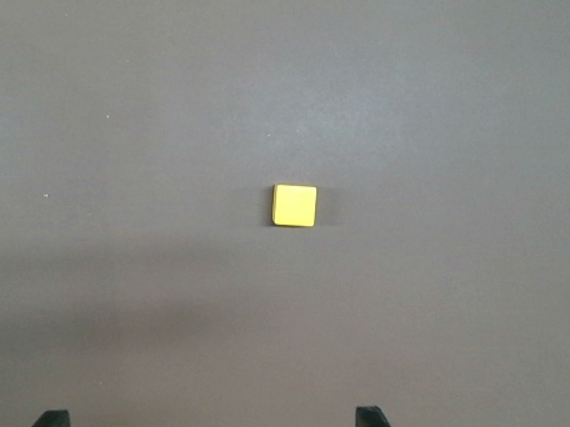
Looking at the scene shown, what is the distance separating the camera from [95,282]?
651mm

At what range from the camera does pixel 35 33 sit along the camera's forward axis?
0.619m

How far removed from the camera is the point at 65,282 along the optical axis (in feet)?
2.125

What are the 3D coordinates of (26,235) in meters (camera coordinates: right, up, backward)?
(-0.356, -0.030, -0.638)

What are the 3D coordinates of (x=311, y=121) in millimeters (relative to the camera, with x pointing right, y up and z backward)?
(34, 122, -657)

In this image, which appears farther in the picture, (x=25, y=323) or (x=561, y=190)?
(x=561, y=190)

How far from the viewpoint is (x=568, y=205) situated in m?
0.692

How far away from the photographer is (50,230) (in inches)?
25.23

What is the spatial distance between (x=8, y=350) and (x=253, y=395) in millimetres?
357

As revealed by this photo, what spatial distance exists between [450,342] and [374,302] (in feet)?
0.411

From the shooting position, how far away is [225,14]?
63.7 centimetres

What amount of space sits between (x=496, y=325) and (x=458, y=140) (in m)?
0.266

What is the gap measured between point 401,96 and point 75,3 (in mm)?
445

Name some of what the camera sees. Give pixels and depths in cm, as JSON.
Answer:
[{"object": "block", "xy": [294, 205], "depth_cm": 62.4}]

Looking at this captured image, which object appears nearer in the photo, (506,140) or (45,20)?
(45,20)

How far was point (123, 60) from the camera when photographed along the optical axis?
63.2 centimetres

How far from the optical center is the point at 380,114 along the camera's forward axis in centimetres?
66.3
